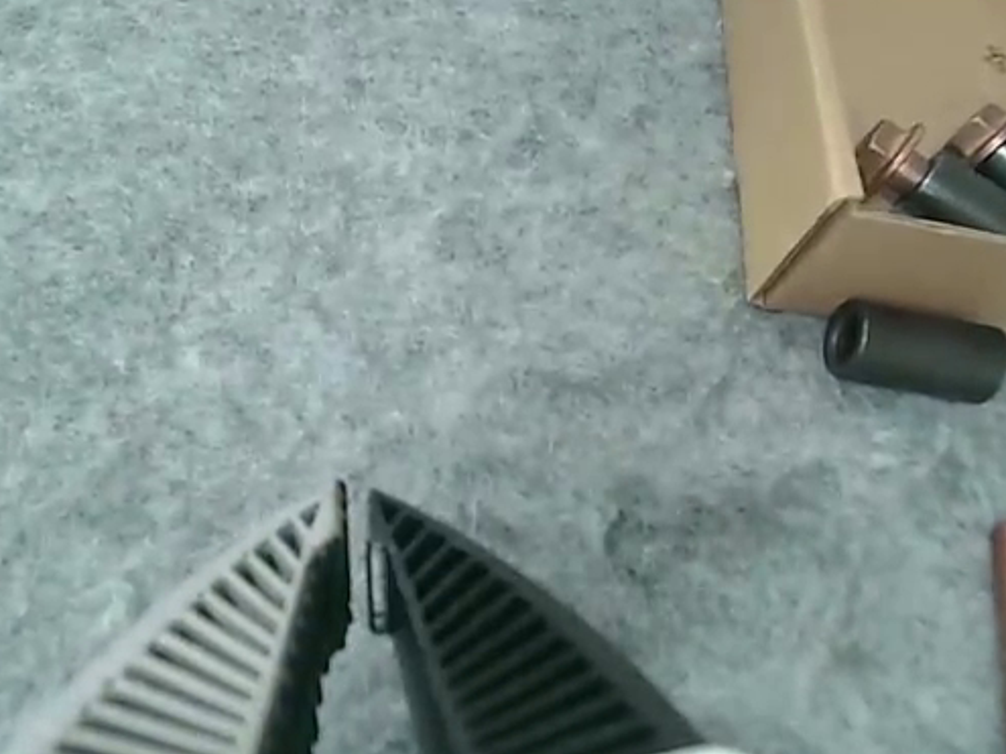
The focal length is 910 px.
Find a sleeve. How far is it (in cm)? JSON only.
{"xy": [915, 354], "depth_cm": 19.1}
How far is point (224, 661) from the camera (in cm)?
9.5
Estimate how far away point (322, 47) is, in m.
0.225
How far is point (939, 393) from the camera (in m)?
0.195
